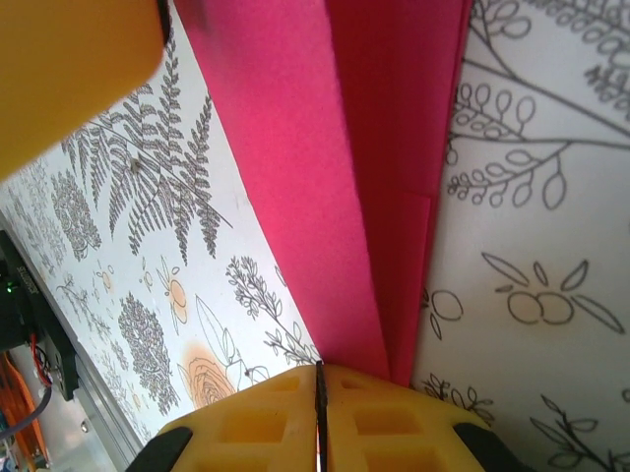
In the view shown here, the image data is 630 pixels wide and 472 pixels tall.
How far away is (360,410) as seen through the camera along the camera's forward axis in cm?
6.9

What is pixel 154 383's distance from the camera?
18.7cm

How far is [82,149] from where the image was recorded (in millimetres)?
176

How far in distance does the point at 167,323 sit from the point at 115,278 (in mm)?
52

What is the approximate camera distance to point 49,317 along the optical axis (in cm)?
32.3

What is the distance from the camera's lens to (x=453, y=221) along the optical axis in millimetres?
63

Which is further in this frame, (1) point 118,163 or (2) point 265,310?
(1) point 118,163

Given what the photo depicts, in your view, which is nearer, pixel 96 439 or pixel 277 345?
pixel 277 345

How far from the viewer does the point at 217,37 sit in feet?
0.24

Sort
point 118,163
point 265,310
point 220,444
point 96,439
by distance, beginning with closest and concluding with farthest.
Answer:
point 220,444 < point 265,310 < point 118,163 < point 96,439

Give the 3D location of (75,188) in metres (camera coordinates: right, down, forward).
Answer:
(-0.126, -0.025, 0.198)

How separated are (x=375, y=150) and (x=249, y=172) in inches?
1.30

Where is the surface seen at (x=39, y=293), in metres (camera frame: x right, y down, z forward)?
(-0.250, 0.052, 0.341)

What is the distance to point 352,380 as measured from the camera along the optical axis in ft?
0.26

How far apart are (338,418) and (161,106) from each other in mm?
102

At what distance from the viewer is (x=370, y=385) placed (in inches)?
3.03

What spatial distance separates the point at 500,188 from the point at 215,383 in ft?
0.40

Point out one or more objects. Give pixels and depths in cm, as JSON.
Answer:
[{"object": "long folded strip", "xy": [384, 177], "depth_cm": 6.4}]
